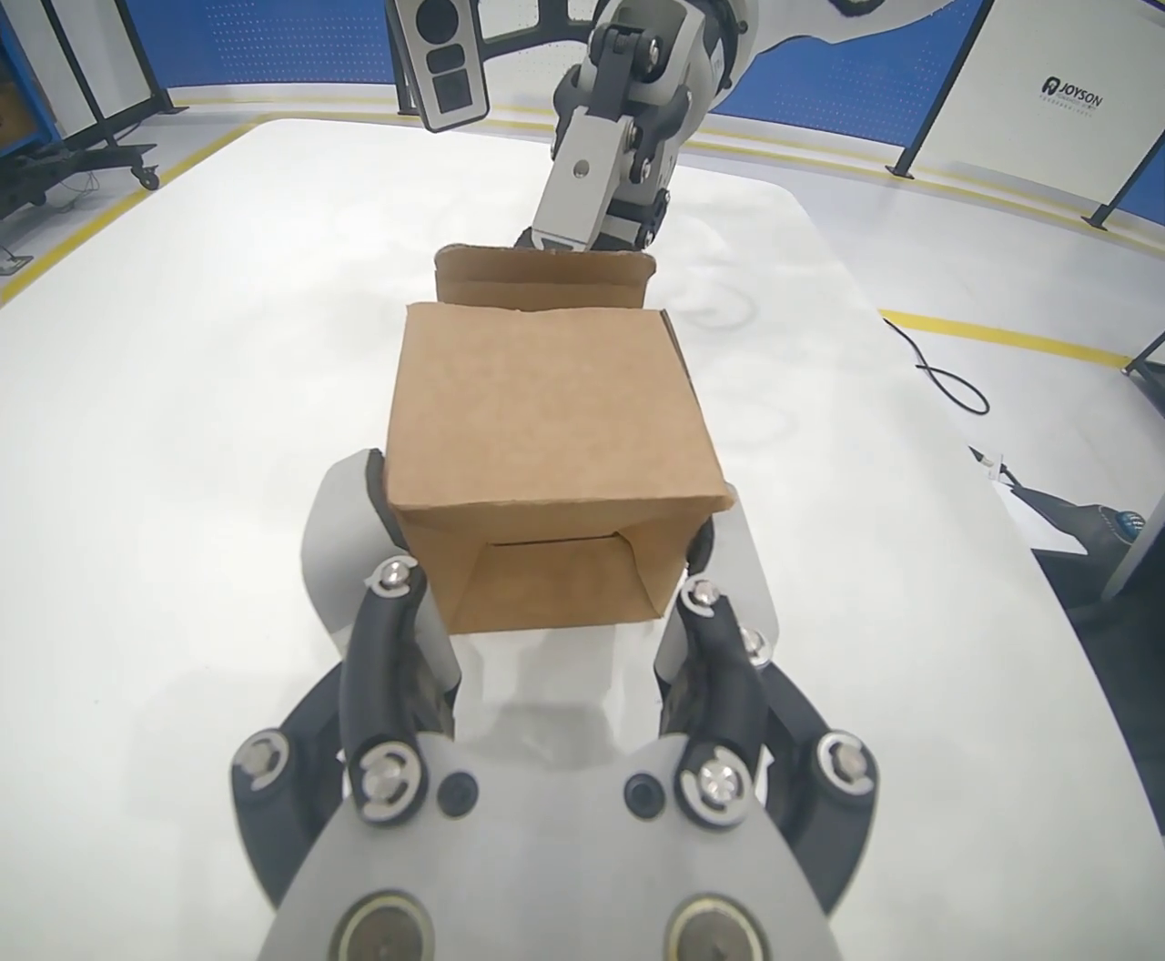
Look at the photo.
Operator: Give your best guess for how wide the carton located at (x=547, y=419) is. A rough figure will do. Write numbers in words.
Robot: eight centimetres
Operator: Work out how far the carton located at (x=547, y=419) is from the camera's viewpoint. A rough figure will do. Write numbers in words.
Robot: eleven centimetres
